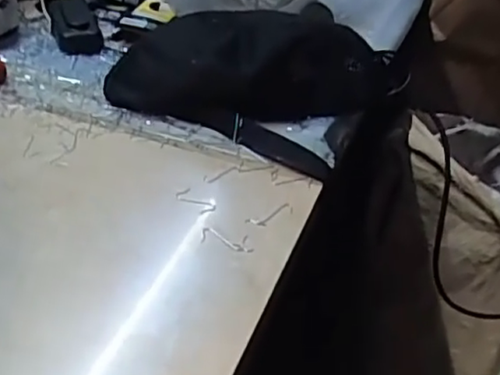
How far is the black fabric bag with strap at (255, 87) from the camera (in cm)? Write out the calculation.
Opposite edges: (104, 94), (405, 75)
Actual size ≈ 29.2 cm
Size in pixels = √((405 - 104)² + (94 - 75)²) = 302 px
Focal length ≈ 620 px
Distance from the camera = focal length × actual size / size in pixels = 620 × 29.2 / 302 = 59.9 cm
